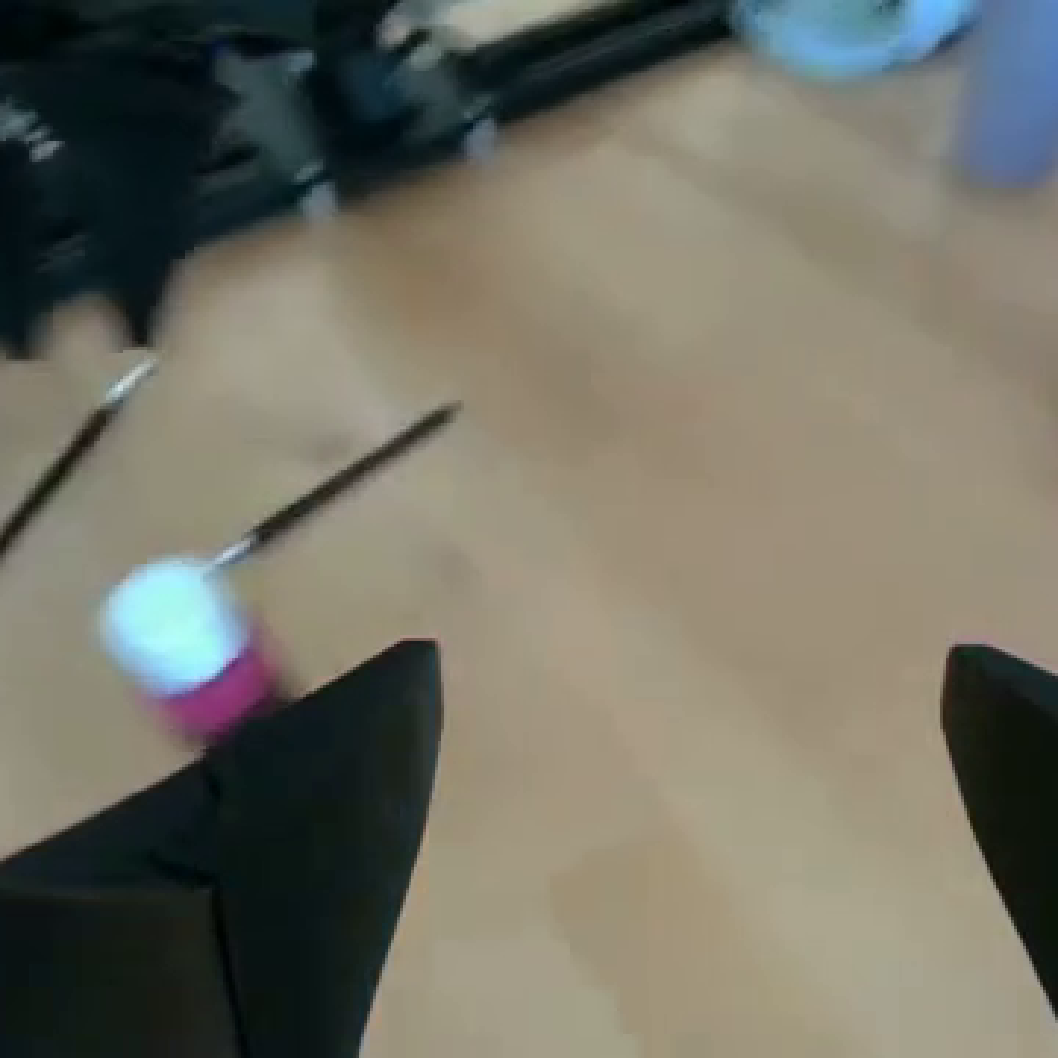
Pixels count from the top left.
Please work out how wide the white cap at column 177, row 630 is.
3.2 cm
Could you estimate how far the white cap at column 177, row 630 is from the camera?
23.3 cm
